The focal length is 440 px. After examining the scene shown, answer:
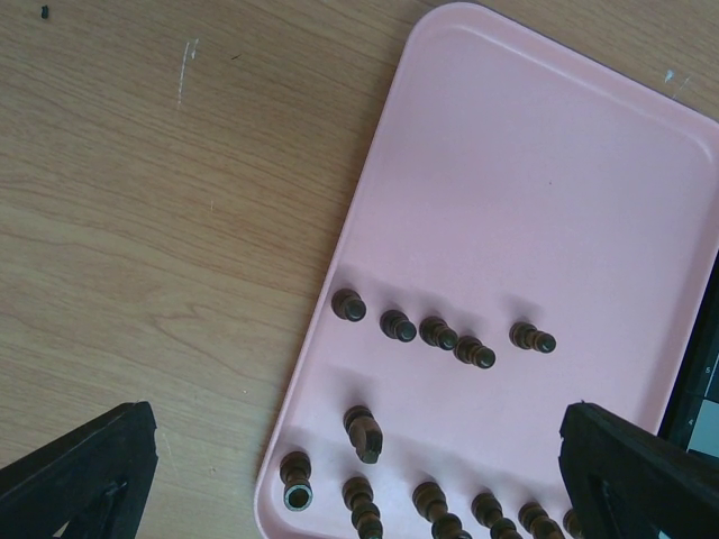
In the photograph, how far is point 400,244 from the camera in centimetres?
24.0

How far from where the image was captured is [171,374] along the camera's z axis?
223 millimetres

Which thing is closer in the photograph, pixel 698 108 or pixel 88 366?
pixel 88 366

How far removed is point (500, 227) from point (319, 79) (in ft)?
0.421

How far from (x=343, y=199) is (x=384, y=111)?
0.165ft

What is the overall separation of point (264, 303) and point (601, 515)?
0.179 metres

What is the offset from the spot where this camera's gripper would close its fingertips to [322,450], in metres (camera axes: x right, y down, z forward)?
(-0.018, 0.063, 0.142)

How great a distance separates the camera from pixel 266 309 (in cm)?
23.1

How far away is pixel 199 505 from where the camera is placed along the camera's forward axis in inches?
9.01

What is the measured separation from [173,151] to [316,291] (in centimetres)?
10.1

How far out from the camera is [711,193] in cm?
27.2

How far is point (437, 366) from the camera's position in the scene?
24.7 centimetres

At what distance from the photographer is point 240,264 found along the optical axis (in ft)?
0.746

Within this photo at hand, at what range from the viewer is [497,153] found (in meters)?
0.248

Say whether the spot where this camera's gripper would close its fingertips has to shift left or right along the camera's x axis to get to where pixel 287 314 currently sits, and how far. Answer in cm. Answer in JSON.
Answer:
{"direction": "left", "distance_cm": 3.7}

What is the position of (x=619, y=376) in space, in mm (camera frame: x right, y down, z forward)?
(163, 65, 269)

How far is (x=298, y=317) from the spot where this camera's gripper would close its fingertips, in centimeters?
14.3

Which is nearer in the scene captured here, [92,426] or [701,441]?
[92,426]

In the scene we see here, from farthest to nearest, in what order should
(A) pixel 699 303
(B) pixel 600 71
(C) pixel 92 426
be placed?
(A) pixel 699 303 > (B) pixel 600 71 > (C) pixel 92 426

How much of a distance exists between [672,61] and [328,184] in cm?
22.7

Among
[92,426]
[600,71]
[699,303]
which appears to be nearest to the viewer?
[92,426]

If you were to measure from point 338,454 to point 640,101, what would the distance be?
269 millimetres

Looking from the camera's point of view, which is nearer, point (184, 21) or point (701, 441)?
point (184, 21)

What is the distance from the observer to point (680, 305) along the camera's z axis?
0.272 m

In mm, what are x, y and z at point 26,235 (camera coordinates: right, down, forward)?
(-158, -18, 208)

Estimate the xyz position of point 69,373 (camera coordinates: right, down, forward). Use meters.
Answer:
(-0.141, 0.050, 0.214)

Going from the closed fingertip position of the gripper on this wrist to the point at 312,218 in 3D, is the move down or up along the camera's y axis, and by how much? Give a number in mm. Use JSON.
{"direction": "up", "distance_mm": 63}
